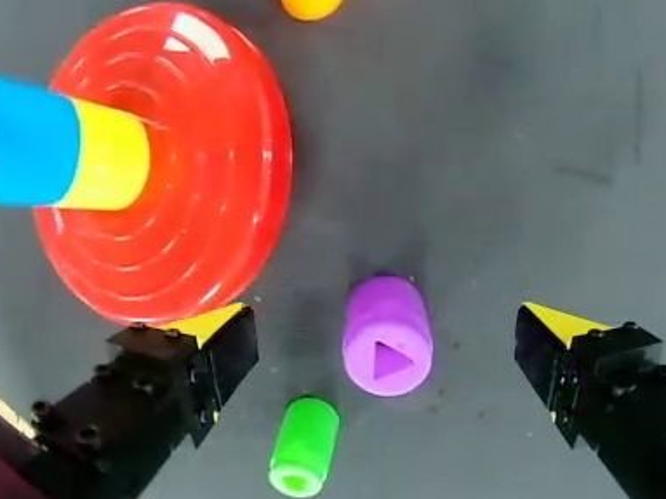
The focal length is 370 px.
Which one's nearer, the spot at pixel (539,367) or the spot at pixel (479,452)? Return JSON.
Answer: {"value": "spot at pixel (539,367)"}
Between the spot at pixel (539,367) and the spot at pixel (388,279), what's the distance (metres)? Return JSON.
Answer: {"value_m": 0.086}
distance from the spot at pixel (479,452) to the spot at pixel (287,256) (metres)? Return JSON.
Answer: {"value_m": 0.150}
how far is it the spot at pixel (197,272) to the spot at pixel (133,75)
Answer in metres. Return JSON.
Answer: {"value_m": 0.101}
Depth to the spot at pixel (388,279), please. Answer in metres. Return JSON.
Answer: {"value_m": 0.164}
